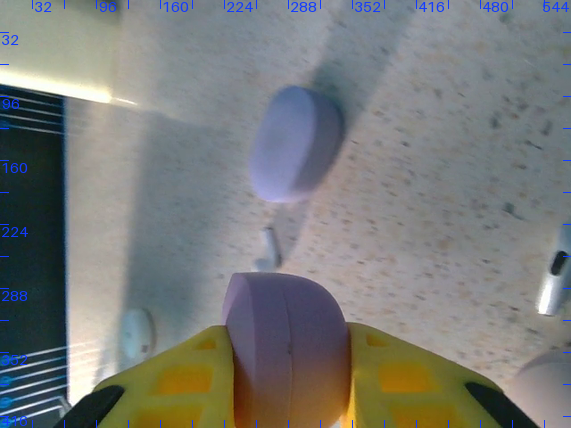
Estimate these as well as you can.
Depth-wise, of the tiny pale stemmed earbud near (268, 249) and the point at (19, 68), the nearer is the tiny pale stemmed earbud near (268, 249).
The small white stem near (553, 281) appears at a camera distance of 10.3cm.
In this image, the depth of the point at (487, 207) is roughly 12.6cm.
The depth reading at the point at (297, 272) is 19.8cm.
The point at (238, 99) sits 24.0cm from the camera.
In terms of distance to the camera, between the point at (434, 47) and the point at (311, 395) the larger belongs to the point at (434, 47).
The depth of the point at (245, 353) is 7.4cm.
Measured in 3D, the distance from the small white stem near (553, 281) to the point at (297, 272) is 12.1cm.
